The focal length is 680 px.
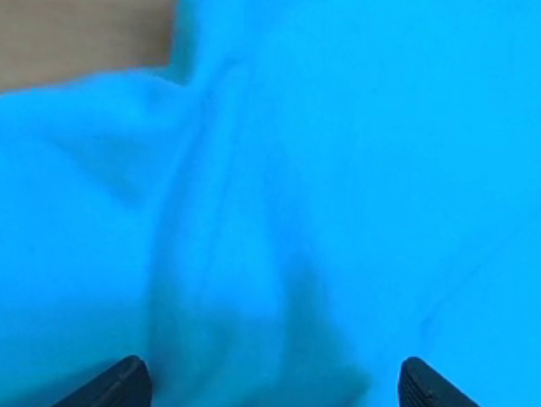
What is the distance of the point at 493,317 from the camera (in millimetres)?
186

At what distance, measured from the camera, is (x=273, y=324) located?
0.157 meters

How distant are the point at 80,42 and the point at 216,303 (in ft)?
0.220

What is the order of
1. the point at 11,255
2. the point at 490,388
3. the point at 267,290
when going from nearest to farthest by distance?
1. the point at 11,255
2. the point at 267,290
3. the point at 490,388

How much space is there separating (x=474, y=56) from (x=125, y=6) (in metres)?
0.096

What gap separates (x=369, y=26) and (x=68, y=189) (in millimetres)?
89

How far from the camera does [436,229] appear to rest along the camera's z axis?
18.1 cm

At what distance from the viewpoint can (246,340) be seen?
0.501ft

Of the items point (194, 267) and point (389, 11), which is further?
point (389, 11)

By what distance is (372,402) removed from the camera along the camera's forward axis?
0.164 meters

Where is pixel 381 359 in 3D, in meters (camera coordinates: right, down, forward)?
(0.028, 0.039, 0.167)

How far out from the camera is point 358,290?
0.552ft

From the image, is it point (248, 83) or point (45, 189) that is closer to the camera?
point (45, 189)

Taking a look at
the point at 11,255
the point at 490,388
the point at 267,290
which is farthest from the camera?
the point at 490,388

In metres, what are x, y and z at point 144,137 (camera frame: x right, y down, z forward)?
(-0.027, -0.014, 0.149)

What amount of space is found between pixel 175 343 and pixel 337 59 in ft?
0.270

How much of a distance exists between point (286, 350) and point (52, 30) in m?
0.090

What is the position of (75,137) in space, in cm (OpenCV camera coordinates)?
(-4.0, -1.3, 14.4)

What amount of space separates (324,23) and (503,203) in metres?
0.071

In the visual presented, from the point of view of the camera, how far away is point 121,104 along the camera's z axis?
14.8 cm

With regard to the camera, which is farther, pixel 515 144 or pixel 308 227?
pixel 515 144

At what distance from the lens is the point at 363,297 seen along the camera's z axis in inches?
6.63

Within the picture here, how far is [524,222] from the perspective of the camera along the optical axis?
194 mm
